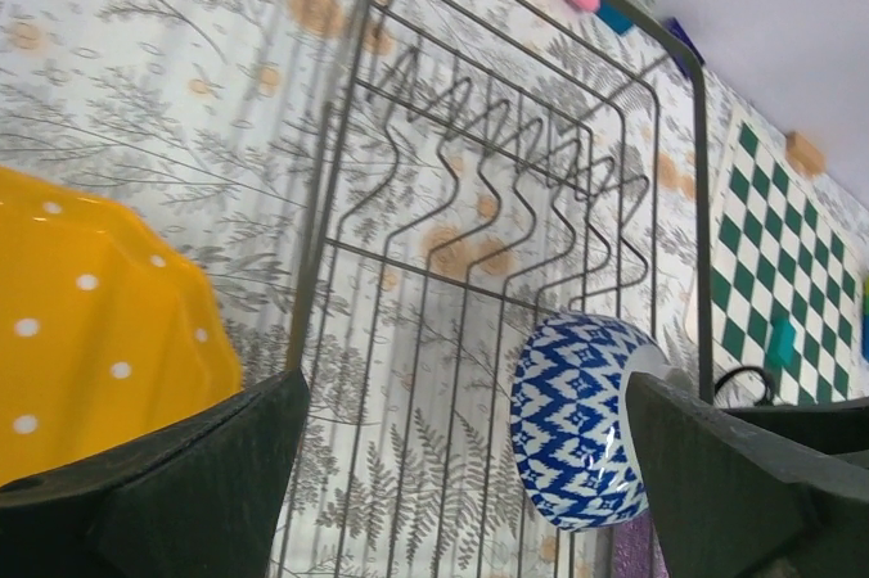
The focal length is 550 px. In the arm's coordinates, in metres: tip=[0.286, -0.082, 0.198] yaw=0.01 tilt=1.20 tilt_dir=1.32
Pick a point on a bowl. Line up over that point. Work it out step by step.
Bowl: at (585, 350)
Going straight down, the gripper lands at: (269, 417)
Offset right in the picture ≈ 0.107 m
Offset up in the picture ≈ 0.029 m
Picture right, in the arm's axes = (cos(yaw), sin(yaw)) = (cos(0.01), sin(0.01)) = (1.000, 0.010)
Picture up, in the arm's axes = (-sin(yaw), cos(yaw)) = (-0.010, 1.000)
Move = offset right × picture right + offset up × picture up = 0.107 × (1.000, 0.010) + 0.029 × (-0.010, 1.000) = (0.107, 0.030) m
New position = tip + move = (0.286, -0.082) + (0.107, 0.030) = (0.393, -0.052) m
Length of the move = √(0.107² + 0.030²) = 0.111 m
Lined up before the move (within 0.02 m)? 0.111 ≥ 0.02, so no
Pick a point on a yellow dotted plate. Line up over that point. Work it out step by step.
Yellow dotted plate: at (79, 353)
Going straight down, the gripper lands at: (269, 417)
Offset right in the picture ≈ -0.091 m
Offset up in the picture ≈ 0.025 m
Picture right, in the arm's axes = (cos(yaw), sin(yaw)) = (cos(0.01), sin(0.01)) = (1.000, 0.010)
Picture up, in the arm's axes = (-sin(yaw), cos(yaw)) = (-0.010, 1.000)
Move = offset right × picture right + offset up × picture up = -0.091 × (1.000, 0.010) + 0.025 × (-0.010, 1.000) = (-0.091, 0.024) m
New position = tip + move = (0.286, -0.082) + (-0.091, 0.024) = (0.195, -0.058) m
Length of the move = √((-0.091)² + 0.024²) = 0.094 m
Lined up before the move (within 0.02 m)? 0.094 ≥ 0.02, so no
